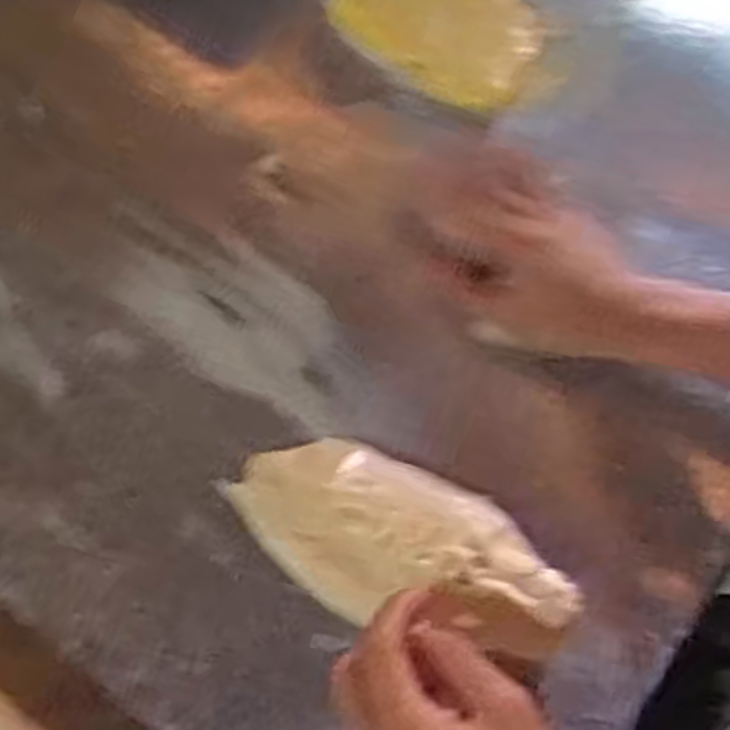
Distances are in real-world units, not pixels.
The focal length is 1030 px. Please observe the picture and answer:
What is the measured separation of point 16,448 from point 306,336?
0.169m

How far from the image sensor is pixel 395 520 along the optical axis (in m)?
0.537

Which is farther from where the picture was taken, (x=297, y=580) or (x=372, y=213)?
(x=372, y=213)

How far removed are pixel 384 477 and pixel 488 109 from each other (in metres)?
0.257

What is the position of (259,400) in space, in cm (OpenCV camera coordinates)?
(-5.9, 2.0, 57.4)

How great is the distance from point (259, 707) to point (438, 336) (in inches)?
9.05

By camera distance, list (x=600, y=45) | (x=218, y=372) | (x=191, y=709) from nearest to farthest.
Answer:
(x=191, y=709), (x=218, y=372), (x=600, y=45)

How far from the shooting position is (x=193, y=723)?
1.688 ft

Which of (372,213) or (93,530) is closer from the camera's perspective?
(93,530)

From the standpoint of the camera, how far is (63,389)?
0.564 metres

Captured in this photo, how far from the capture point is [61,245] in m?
0.589

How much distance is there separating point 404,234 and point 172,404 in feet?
0.569

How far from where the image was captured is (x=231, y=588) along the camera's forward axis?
539 millimetres

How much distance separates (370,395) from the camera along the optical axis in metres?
0.583

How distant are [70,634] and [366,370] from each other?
0.212 metres

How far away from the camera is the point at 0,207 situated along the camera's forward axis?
59.5 cm

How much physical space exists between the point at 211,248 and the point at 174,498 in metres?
0.149

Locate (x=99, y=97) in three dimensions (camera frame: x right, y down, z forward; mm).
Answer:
(-167, -168, 637)

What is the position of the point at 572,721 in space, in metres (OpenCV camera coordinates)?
(0.104, 0.180, 0.523)

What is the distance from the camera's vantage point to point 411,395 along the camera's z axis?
588mm

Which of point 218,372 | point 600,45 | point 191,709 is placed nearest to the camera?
point 191,709

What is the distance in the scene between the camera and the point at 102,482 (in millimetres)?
551

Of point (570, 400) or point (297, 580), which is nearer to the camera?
point (297, 580)
